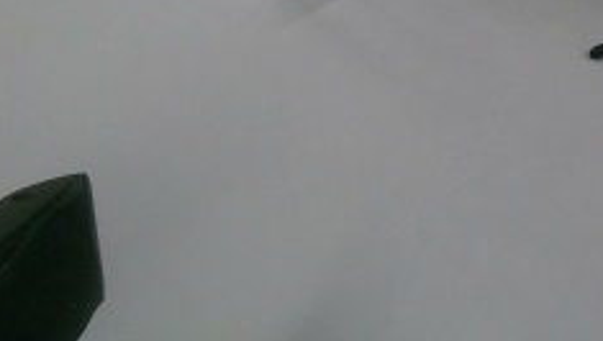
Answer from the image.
is the point at x=316, y=303 closer than 0.4 meters to the camera
Format: JSON
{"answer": true}
I'm checking: the point at x=50, y=280 further than 0.2 meters from the camera? Format: JSON
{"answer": false}
Tell me how far into the scene the point at x=409, y=283 sits, measured from the camera. (in metres) Format: JSON
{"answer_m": 0.192}
Which sits in front relative to the camera, the point at x=203, y=332 or the point at x=378, y=88? Format: JSON
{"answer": "point at x=203, y=332"}
distance the point at x=144, y=42 and the point at x=203, y=332
(in metres) Format: JSON
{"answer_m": 0.166}
Let me check the distance from the point at x=506, y=16 to the point at x=409, y=283. (in metres) Format: JSON
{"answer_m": 0.217}
Tell me: the point at x=506, y=16 or the point at x=144, y=42, which is nearer the camera? Format: JSON
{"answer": "point at x=144, y=42"}
What's the length of the vector from the point at x=316, y=303 to the point at x=50, y=280 (metres)? Format: JSON
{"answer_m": 0.119}
